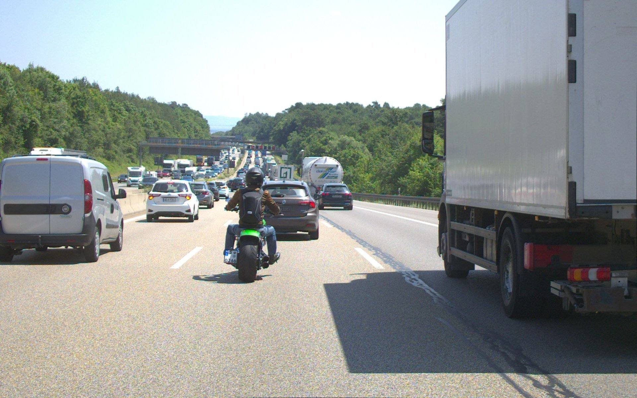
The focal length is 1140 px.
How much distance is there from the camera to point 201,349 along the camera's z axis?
1004cm

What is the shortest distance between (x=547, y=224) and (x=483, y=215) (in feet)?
16.0

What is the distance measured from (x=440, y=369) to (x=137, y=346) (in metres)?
2.79

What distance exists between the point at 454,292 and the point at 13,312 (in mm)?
5842

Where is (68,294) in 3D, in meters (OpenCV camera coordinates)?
(-3.21, 1.27, 14.70)

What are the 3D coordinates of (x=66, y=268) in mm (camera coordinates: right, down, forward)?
(-4087, 1195, 18600)

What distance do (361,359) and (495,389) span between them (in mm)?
1613

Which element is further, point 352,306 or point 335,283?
point 335,283

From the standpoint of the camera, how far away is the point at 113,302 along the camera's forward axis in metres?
13.6

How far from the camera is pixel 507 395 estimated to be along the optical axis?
7.95m

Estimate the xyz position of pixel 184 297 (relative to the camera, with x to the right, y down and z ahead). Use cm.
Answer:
(-165, 127, 1425)

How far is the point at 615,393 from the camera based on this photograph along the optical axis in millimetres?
8144

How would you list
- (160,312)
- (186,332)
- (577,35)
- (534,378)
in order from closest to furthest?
(534,378) < (577,35) < (186,332) < (160,312)

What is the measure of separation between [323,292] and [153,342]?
16.0 feet

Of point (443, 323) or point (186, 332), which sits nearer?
point (186, 332)

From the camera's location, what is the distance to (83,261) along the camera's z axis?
20.3 metres

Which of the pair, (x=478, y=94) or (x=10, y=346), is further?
(x=478, y=94)

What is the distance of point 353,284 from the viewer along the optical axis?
637 inches

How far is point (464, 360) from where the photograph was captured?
9484mm

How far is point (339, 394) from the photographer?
26.2ft

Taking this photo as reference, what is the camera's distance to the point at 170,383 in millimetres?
8338

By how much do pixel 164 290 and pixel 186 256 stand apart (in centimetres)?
629

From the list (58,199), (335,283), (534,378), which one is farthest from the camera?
(58,199)
